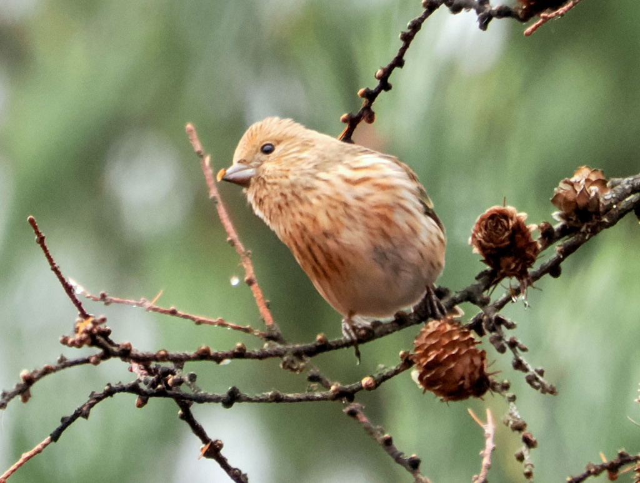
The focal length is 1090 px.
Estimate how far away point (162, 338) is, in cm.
44.8
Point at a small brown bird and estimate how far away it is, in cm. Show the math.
Position in the image: (343, 215)
Opposite edges: (245, 132), (425, 290)
Size in pixels = √((425 − 245)² + (290 − 132)²) = 240 px
Physical size ≈ 9.3 cm
Depth = focal length × physical size / size in pixels = 1090 × 9.3 / 240 = 42.2 cm
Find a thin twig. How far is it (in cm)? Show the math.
Position in the image: (233, 236)
Opposite edges: (187, 124), (279, 341)
Size in pixels = √((279 − 187)² + (341 − 124)²) = 236 px
Physical size ≈ 7.6 cm
Depth = focal length × physical size / size in pixels = 1090 × 7.6 / 236 = 35.1 cm
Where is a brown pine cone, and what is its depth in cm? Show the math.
Position in the image: (449, 361)
Opposite edges: (424, 326), (475, 396)
Size in pixels = √((475 − 424)² + (396 − 326)²) = 87 px
Physical size ≈ 2.5 cm
Depth = focal length × physical size / size in pixels = 1090 × 2.5 / 87 = 31.3 cm
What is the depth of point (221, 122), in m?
0.50
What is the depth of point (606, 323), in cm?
39.9
